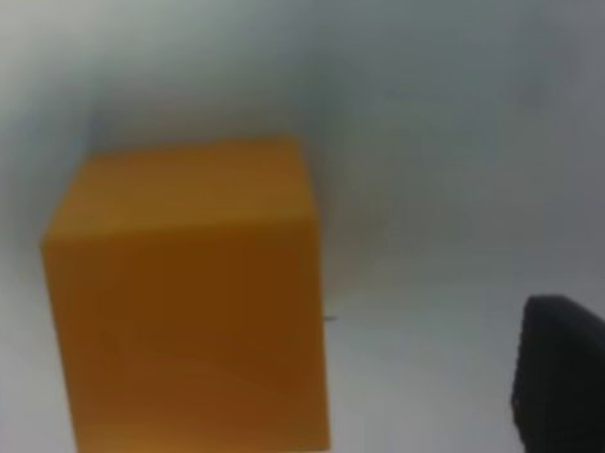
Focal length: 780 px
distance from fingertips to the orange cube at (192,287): 1.1cm
